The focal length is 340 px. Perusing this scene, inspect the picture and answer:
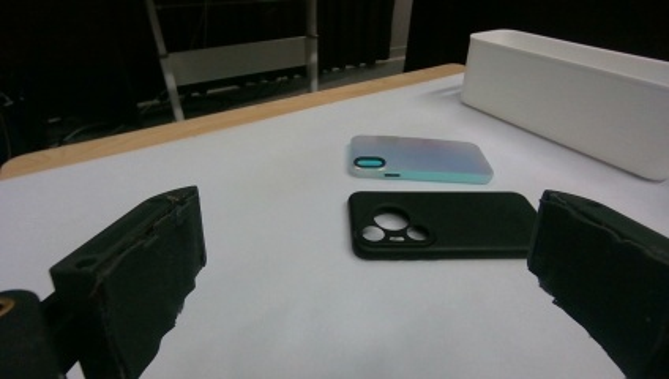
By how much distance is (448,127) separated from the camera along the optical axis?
452mm

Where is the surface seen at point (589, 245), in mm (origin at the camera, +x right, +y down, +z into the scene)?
(56, 12, 75)

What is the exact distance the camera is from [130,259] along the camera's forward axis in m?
0.062

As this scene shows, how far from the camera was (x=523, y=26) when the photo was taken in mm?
1209

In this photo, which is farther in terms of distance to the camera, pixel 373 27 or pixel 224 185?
pixel 373 27

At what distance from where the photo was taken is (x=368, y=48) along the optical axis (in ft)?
8.645

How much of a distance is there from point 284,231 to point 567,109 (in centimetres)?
35.1

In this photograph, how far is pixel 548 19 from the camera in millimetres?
1138

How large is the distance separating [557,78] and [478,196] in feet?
0.648

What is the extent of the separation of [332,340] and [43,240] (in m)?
0.242

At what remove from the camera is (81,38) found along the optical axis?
4.542ft

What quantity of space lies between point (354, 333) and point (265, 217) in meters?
0.131

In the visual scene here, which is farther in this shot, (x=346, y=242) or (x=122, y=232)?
(x=346, y=242)

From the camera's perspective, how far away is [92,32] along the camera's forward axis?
4.465 feet

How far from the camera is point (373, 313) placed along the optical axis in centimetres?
22.4

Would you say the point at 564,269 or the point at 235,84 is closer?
the point at 564,269

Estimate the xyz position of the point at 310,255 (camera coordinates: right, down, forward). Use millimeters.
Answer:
(-19, 50, 264)
